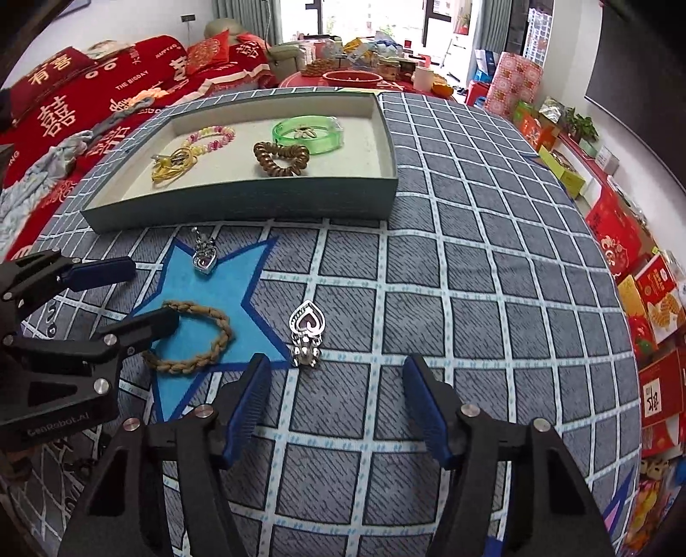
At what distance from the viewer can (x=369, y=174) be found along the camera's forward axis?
207 millimetres

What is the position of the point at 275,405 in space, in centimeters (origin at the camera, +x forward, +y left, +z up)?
(11.5, 2.8, -5.3)

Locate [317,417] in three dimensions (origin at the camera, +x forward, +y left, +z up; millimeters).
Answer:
(112, 8, -57)

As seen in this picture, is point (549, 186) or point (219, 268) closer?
point (219, 268)

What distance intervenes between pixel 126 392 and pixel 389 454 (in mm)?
150

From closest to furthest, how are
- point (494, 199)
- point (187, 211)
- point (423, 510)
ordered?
point (423, 510), point (187, 211), point (494, 199)

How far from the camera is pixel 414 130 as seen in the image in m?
0.268

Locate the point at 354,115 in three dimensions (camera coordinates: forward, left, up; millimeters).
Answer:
(278, -24, 225)

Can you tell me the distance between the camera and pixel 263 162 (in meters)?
0.193

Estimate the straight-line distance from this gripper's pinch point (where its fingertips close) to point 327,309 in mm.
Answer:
31

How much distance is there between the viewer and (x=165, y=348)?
128mm

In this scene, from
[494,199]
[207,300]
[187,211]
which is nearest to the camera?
[207,300]

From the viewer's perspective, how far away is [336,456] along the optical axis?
0.102 metres

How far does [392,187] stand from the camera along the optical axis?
15.2 centimetres

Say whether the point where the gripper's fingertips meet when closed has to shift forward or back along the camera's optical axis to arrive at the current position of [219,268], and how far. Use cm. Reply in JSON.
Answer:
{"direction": "forward", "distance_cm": 2.8}

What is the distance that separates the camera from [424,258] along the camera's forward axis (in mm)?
159

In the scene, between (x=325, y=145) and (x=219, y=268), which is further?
(x=325, y=145)

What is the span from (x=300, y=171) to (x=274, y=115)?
167mm

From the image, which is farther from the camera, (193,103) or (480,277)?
(193,103)

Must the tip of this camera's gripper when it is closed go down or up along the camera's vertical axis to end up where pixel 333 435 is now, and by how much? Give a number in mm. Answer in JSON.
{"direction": "down", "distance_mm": 28}

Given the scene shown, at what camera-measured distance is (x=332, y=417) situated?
11.2 cm

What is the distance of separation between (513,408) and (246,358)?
5.73 inches

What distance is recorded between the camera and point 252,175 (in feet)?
0.677

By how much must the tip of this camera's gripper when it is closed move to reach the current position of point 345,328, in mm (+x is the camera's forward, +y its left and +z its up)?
(7, -4, 18)

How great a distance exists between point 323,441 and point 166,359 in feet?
0.318

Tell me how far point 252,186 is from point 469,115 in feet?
1.292

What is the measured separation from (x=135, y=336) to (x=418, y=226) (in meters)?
0.186
